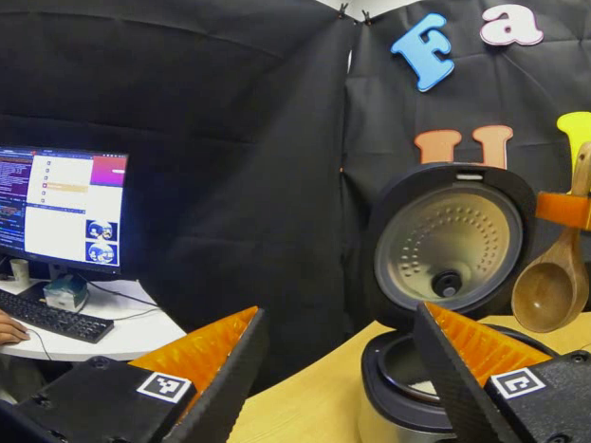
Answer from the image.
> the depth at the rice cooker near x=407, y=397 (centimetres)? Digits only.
22.6
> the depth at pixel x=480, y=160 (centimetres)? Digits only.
75.8
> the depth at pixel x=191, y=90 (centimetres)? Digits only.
78.8
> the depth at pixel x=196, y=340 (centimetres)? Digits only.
11.8
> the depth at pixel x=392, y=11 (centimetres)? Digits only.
94.9
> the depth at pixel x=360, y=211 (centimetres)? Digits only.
103.7
